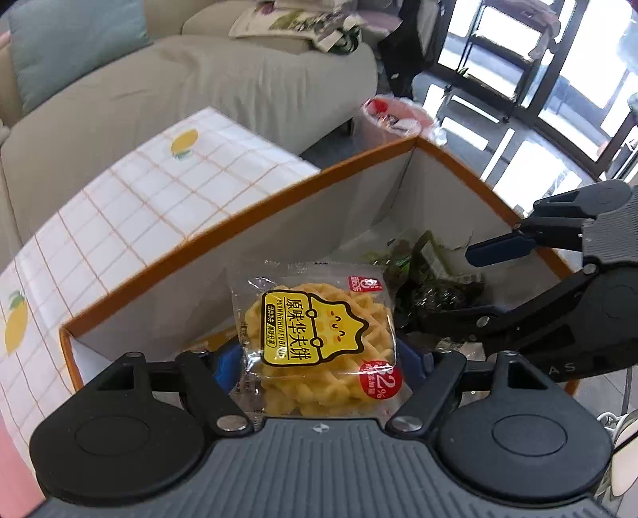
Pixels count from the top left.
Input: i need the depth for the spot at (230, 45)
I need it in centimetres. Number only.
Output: 59
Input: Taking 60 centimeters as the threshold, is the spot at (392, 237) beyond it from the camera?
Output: No
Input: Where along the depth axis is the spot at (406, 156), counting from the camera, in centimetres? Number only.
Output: 24
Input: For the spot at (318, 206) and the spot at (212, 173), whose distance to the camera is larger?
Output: spot at (212, 173)
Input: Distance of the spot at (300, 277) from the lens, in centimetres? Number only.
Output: 16
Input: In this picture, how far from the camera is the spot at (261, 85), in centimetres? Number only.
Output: 53
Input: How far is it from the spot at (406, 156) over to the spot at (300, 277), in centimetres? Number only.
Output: 15
